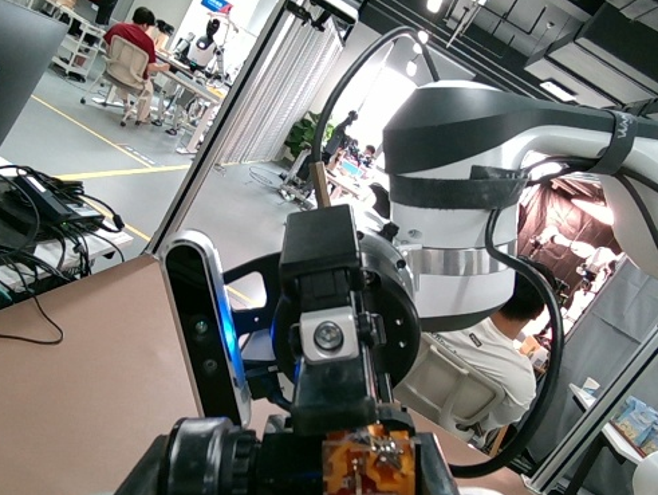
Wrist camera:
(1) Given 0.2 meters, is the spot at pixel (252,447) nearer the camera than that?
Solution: yes
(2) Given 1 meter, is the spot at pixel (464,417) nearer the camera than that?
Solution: no
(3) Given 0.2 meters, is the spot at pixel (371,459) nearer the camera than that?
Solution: yes
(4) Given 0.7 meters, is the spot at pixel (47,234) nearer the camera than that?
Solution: no
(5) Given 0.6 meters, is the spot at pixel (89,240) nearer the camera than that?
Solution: no
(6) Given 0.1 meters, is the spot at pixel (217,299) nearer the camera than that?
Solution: no
